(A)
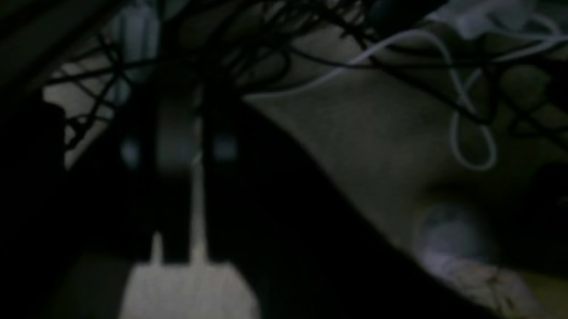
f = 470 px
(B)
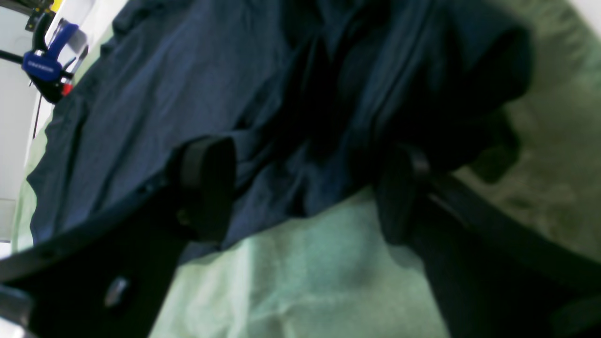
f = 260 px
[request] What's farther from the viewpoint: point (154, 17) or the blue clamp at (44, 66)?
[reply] blue clamp at (44, 66)
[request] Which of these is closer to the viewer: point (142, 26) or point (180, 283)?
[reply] point (180, 283)
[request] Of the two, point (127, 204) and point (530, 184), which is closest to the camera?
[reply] point (127, 204)
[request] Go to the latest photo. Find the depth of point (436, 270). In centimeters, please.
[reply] 7
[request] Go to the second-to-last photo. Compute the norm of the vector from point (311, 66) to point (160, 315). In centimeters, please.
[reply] 60
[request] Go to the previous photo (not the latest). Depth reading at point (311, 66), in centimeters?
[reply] 73
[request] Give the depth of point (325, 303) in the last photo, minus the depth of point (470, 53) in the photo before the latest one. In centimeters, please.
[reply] -61
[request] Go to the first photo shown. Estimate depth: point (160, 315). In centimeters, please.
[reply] 96
